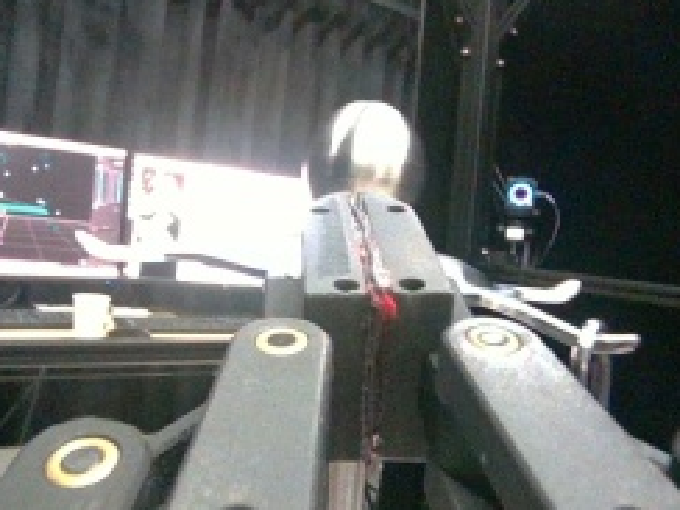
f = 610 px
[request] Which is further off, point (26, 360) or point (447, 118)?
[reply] point (447, 118)
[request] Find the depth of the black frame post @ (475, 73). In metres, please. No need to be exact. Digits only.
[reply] 1.5
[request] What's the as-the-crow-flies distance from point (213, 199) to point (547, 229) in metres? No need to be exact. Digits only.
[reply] 0.9
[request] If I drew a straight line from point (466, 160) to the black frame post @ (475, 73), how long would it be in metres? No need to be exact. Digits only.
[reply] 0.2
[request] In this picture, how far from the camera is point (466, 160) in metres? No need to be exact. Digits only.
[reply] 1.5
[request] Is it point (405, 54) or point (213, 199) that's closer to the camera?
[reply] point (213, 199)
